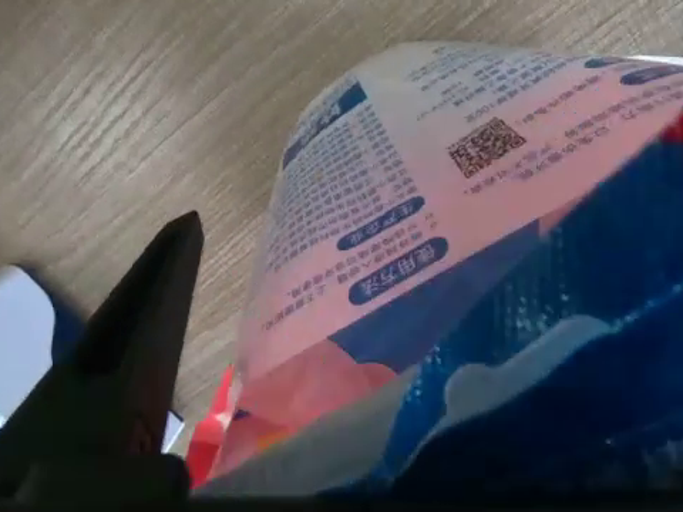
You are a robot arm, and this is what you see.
Tell me how far it is between point x=364, y=49 and point x=80, y=120. (Unit: centimetres)
11.0 cm

Quick one: depth of point x=279, y=151? (Unit: centimetres)
17.3 cm

For this image, determine the depth of point x=234, y=232. (Unit: centimetres)
18.6 cm

How much deeper does point x=30, y=255 sit in the image than point x=273, y=36? (Unit: centimetres)
3.8 cm

